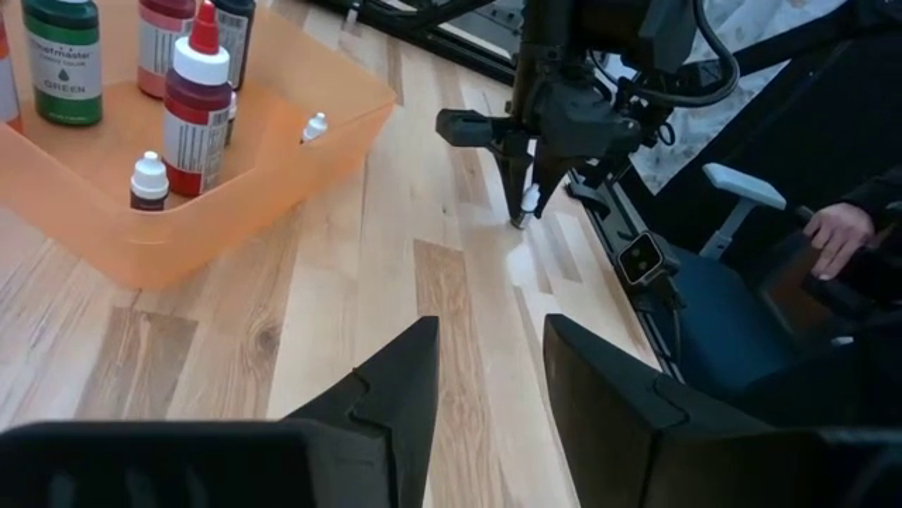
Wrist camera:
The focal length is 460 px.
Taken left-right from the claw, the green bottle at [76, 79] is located 25 centimetres left.
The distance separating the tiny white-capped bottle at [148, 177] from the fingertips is 24 centimetres.
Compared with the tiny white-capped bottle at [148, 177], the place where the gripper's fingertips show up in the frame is lower.
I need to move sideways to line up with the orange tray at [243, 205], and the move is 13 centimetres left.
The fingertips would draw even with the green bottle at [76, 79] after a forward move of 21 centimetres.
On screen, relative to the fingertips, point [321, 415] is lower.
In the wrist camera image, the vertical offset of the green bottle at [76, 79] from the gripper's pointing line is 6 centimetres up.
